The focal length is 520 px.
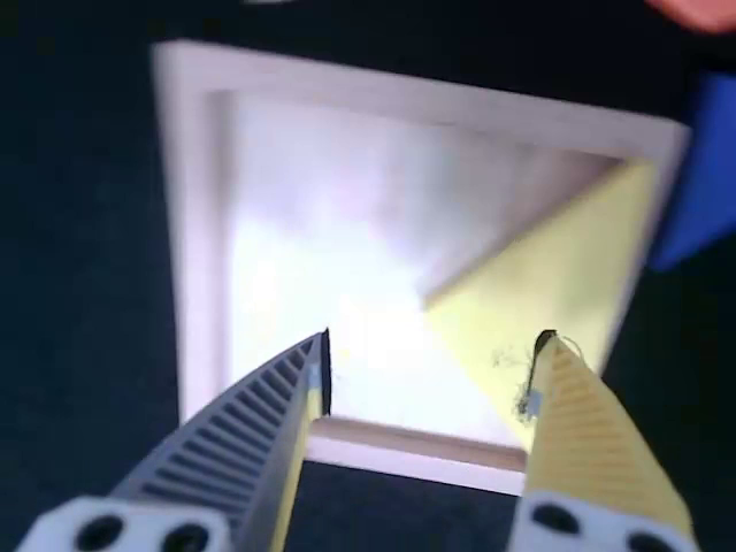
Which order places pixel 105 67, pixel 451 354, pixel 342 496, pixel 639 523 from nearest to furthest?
pixel 639 523 → pixel 105 67 → pixel 451 354 → pixel 342 496

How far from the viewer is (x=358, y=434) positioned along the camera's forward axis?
0.553 feet

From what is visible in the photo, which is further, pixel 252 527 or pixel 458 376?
pixel 458 376

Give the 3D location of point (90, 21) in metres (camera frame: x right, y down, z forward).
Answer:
(-0.062, -0.058, 0.122)

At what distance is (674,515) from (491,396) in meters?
0.081

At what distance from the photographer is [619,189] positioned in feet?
0.424

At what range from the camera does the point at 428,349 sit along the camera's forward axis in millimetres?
154

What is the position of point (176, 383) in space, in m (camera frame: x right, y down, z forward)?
(-0.057, 0.036, 0.168)

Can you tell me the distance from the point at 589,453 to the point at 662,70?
8.9 centimetres

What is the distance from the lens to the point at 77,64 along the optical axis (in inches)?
4.98

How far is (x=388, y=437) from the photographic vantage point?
169 mm

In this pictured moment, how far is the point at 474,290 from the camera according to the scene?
0.465ft

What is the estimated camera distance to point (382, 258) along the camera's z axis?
143mm

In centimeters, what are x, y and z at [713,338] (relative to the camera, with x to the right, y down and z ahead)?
(10.2, 2.0, 14.9)

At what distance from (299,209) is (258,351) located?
0.156 feet

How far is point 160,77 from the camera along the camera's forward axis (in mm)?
126

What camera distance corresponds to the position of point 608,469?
3.40 inches

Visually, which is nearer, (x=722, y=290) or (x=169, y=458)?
(x=169, y=458)

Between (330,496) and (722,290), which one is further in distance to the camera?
(330,496)

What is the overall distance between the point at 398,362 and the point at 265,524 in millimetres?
79

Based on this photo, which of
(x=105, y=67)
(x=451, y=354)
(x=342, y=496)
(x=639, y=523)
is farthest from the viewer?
(x=342, y=496)

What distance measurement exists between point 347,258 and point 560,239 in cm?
5.6

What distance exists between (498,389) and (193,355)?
9.1 cm
